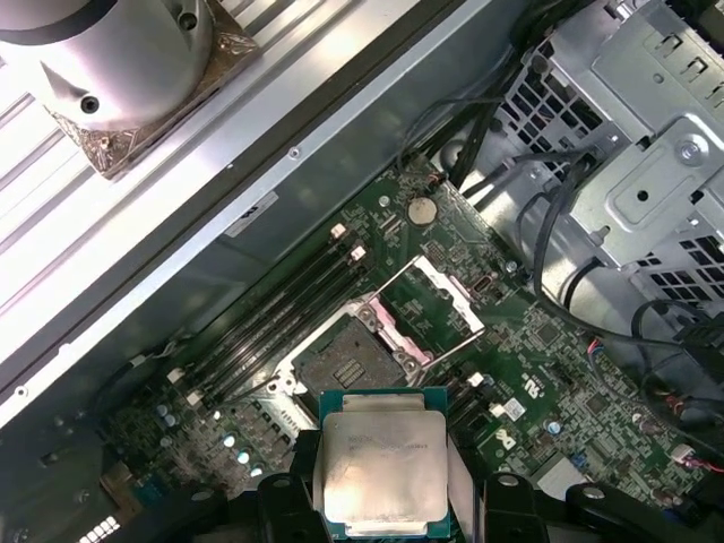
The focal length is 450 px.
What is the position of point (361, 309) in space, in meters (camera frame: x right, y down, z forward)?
(0.001, 0.023, 0.310)

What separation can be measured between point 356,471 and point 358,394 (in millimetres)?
26

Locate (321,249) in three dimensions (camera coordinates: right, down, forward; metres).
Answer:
(-0.026, -0.019, 0.316)

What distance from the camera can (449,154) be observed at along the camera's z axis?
338 millimetres

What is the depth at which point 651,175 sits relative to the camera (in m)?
0.237

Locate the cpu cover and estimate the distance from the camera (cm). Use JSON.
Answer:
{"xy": [454, 292], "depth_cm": 31.5}

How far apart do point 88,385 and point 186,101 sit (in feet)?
0.719

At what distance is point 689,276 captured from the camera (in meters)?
0.284

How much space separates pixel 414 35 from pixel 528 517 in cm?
16.7

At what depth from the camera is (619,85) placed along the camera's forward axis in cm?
24.2

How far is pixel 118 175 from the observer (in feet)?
1.152

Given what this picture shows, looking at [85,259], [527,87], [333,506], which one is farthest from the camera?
[85,259]

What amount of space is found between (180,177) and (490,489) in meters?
0.323

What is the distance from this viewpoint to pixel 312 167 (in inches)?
8.30

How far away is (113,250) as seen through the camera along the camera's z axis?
0.346m

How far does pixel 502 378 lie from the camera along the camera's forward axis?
0.311m

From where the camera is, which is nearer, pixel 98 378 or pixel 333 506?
pixel 333 506
